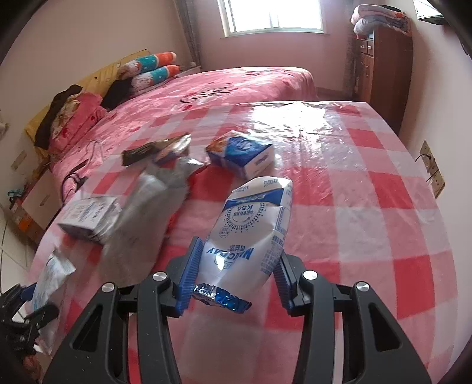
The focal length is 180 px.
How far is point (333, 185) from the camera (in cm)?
18.1
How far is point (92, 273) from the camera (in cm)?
15.2
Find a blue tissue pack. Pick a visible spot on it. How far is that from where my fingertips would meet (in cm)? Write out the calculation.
Where the fingertips would meet: at (239, 245), depth ~ 12.9 cm
Blue tissue pack: at (242, 154), depth ~ 20.1 cm
Ahead = object depth - fingertip depth = 20.1 - 12.9 = 7.2 cm
Right of the fingertips ~ 0.4 cm
Down from the fingertips ~ -8.3 cm
Straight-line distance = sqrt(ahead**2 + right**2 + down**2) = sqrt(7.2**2 + 0.4**2 + (-8.3)**2) = 11.0 cm
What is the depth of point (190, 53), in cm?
223.3
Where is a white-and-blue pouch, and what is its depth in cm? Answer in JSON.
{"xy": [251, 224], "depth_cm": 10.4}
